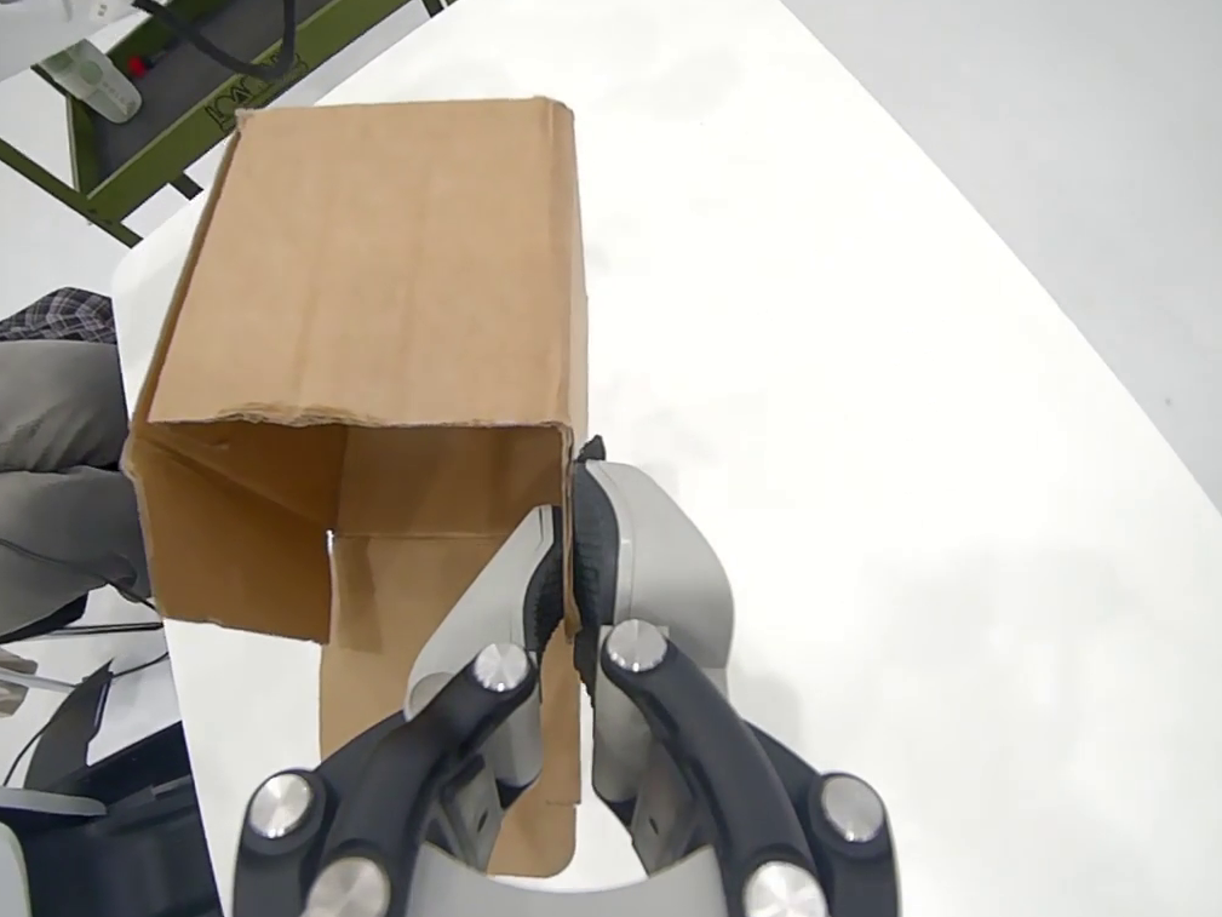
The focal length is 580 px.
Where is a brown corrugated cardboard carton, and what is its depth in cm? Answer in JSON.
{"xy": [366, 374], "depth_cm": 11.0}
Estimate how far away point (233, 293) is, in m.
0.115
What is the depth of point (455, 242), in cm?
11.7
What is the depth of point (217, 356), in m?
0.111
